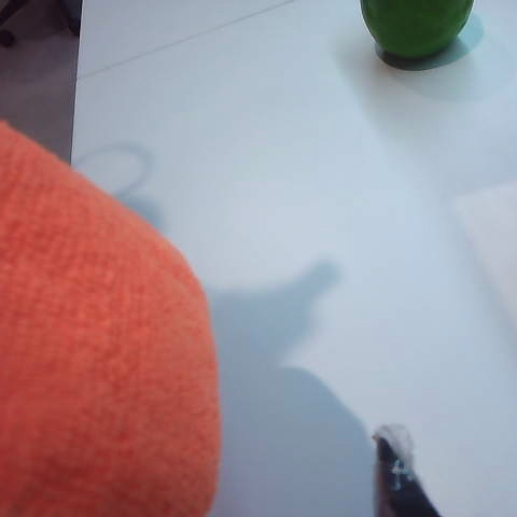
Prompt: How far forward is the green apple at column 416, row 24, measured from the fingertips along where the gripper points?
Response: 12.0 inches

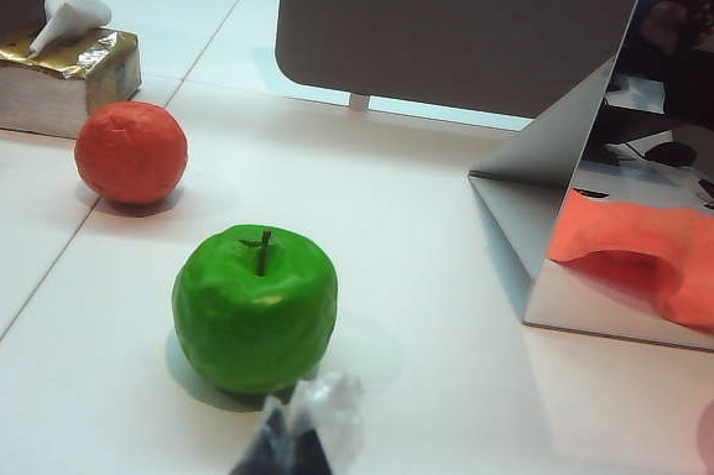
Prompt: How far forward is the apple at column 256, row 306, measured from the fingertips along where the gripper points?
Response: 5.1 inches

